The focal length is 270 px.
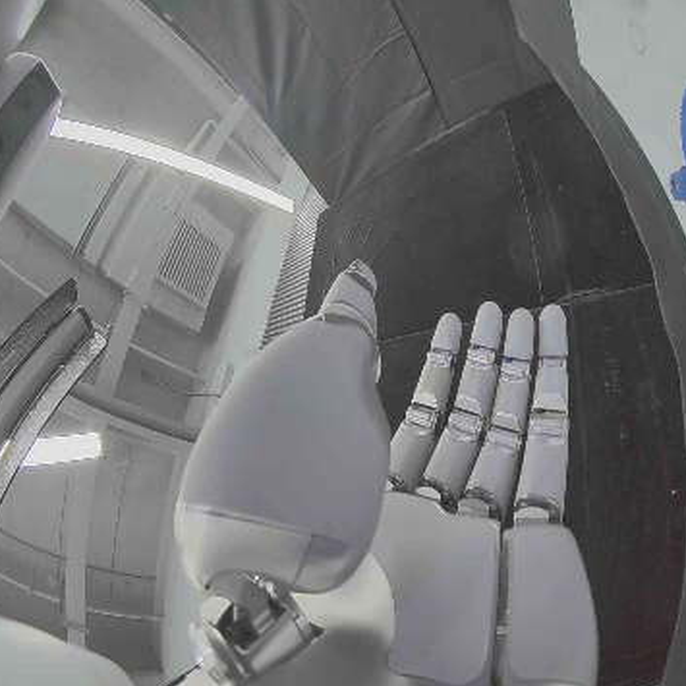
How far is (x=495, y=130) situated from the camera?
74.7 cm

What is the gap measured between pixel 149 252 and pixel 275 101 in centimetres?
126.8

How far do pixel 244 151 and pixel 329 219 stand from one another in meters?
1.481

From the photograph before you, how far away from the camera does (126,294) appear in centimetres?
143.3

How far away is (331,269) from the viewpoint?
1.199 metres

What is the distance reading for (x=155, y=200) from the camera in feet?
5.428

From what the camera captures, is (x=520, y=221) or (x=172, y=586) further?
(x=172, y=586)

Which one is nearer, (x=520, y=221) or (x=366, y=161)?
(x=520, y=221)

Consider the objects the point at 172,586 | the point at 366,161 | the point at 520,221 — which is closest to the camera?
the point at 520,221

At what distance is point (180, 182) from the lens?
5.703ft

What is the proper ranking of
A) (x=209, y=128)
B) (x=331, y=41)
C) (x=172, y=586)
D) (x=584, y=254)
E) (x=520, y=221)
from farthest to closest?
(x=209, y=128) → (x=172, y=586) → (x=331, y=41) → (x=520, y=221) → (x=584, y=254)

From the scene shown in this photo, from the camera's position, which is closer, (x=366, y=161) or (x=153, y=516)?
(x=366, y=161)

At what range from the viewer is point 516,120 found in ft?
2.258

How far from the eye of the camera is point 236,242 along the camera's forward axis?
2.176m

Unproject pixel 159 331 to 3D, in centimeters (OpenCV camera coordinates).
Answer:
(-148.9, -6.8, 183.9)

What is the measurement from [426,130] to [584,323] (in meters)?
0.906

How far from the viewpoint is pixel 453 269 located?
0.769 m

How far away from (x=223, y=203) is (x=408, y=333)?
2081 mm

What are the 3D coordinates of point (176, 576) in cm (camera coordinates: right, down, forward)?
(-123.3, 136.1, 141.8)

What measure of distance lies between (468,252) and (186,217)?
2104 mm

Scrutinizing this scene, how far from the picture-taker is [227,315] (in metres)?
2.092

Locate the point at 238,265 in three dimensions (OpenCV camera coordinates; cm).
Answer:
(-92.3, -54.1, 217.5)

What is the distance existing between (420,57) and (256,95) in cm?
73.3
